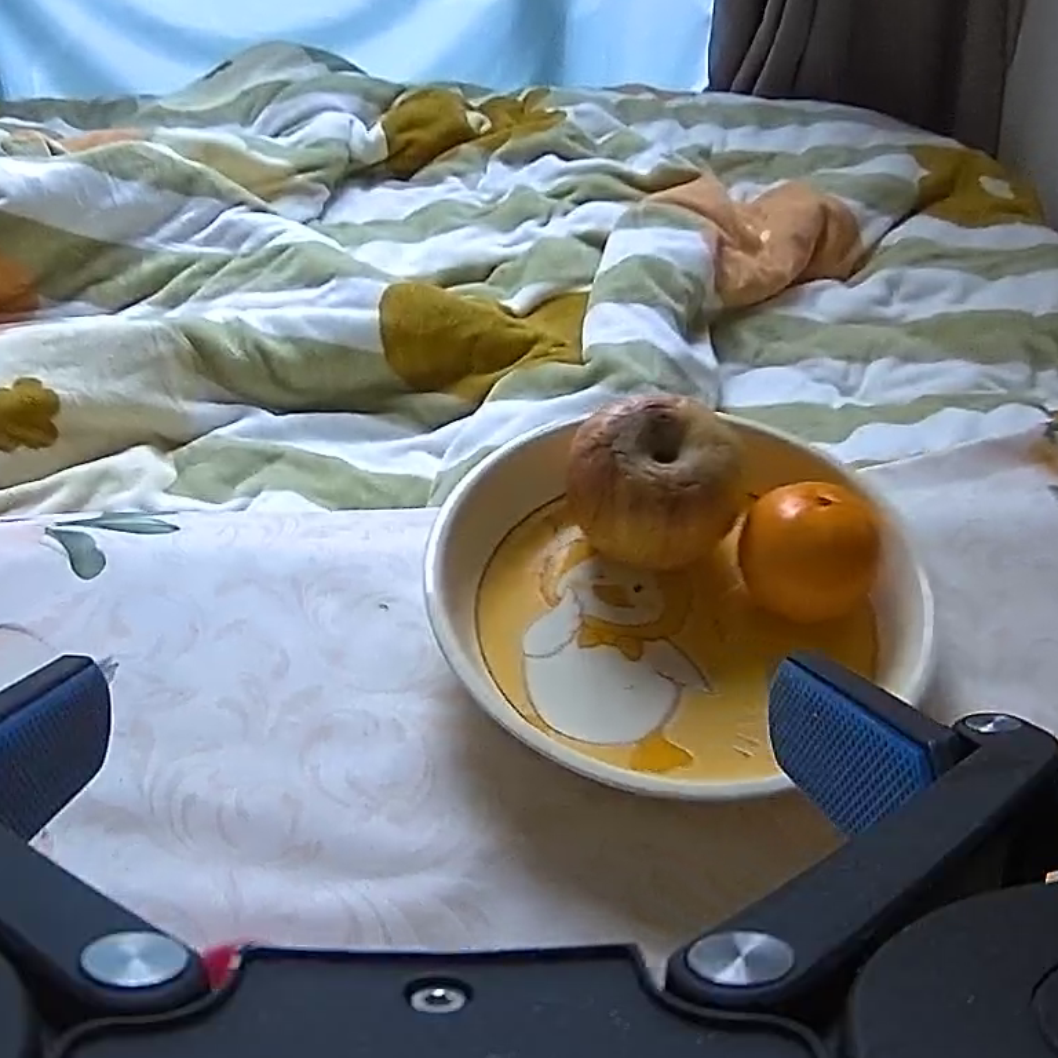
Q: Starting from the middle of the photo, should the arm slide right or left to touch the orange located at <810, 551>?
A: right
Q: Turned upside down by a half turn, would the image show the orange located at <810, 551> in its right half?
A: no
